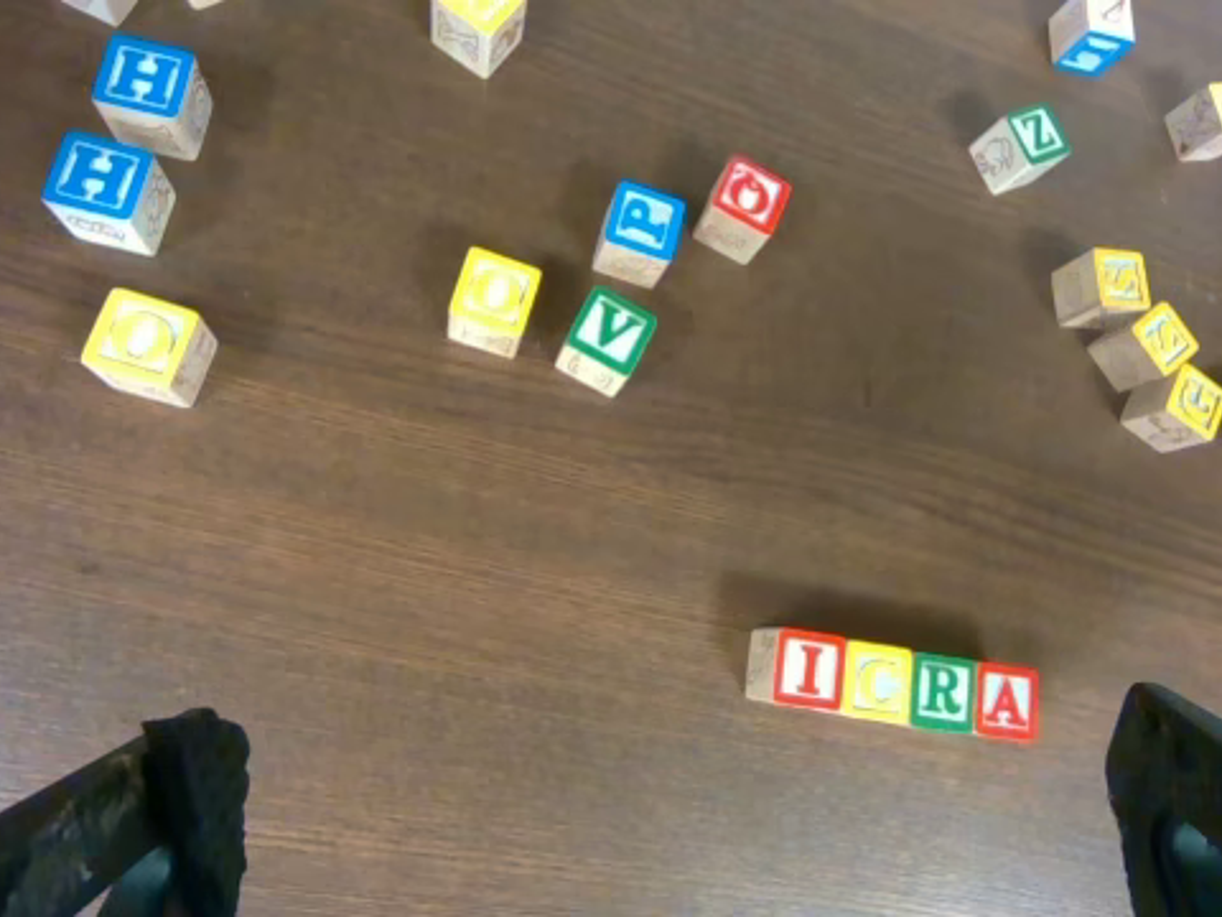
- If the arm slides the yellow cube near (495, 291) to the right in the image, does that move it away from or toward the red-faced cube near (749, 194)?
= toward
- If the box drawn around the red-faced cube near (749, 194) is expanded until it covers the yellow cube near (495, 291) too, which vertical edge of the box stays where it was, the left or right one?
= right
